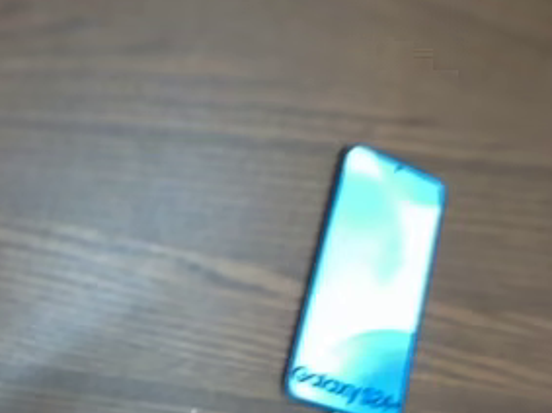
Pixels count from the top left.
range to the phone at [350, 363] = 36.5 centimeters
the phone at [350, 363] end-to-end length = 15.6 centimeters
